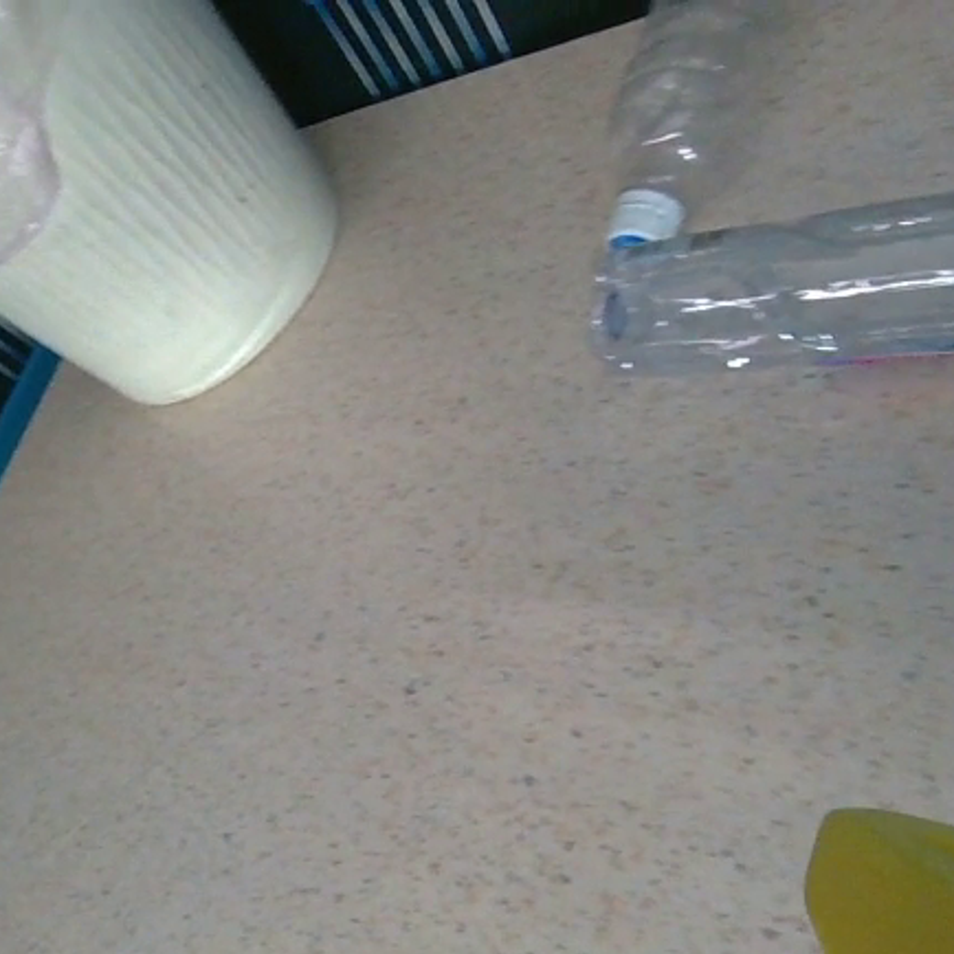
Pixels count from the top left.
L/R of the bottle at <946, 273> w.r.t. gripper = right
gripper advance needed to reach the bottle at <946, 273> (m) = 0.23
